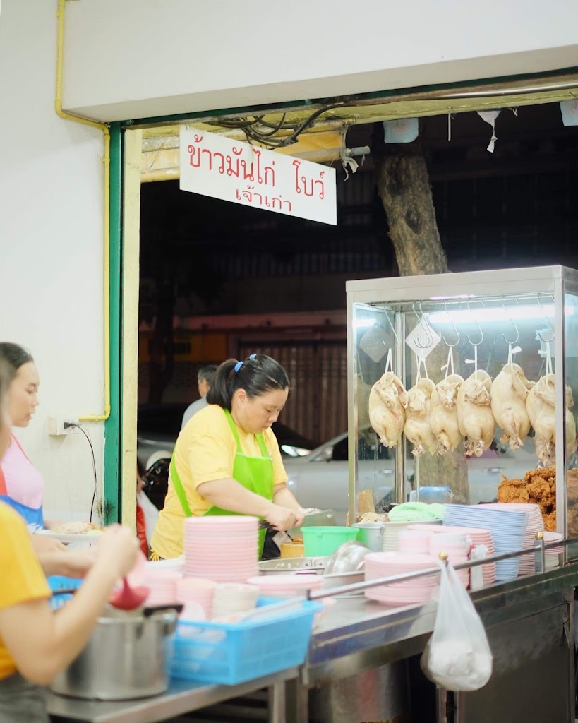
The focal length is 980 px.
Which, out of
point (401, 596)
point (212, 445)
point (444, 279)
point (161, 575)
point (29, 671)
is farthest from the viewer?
point (444, 279)

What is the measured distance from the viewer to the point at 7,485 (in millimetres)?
3357

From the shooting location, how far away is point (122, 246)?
4.98 m

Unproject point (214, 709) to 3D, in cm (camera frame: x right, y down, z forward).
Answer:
(-20, 93, 260)

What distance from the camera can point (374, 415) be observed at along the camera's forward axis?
14.9 feet

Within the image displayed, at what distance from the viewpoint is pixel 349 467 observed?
4539mm

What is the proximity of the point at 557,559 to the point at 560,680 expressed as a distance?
0.46 meters

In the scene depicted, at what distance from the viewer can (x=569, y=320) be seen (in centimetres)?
411

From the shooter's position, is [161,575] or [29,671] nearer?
[29,671]

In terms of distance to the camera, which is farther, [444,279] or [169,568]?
[444,279]

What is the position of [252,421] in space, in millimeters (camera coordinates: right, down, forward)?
(-144, 233, 3822)

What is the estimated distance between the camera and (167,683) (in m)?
2.08

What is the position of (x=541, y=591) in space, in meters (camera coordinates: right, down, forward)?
(0.92, 0.84, 3.57)

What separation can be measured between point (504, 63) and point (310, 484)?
6032mm

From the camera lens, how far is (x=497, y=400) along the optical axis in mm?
4281

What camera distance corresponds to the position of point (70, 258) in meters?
4.75

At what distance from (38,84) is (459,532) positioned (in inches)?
113

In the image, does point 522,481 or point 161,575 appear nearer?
point 161,575

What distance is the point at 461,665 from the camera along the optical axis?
2650 millimetres

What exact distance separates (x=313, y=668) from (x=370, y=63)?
2.56 metres

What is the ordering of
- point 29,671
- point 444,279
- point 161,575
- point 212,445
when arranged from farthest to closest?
1. point 444,279
2. point 212,445
3. point 161,575
4. point 29,671

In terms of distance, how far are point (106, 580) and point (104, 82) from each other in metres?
3.28

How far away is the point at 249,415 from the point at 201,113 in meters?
1.65
